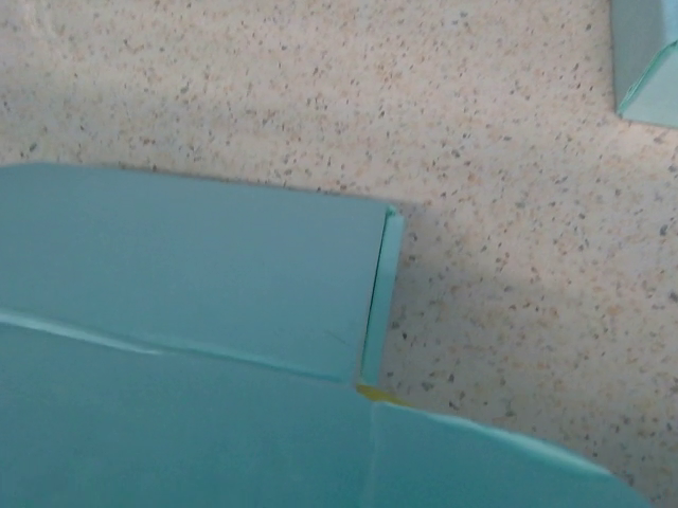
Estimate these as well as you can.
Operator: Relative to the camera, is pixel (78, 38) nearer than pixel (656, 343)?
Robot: No
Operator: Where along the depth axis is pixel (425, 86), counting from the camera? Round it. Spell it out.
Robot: Nine inches
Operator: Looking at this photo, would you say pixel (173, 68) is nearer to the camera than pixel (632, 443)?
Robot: No
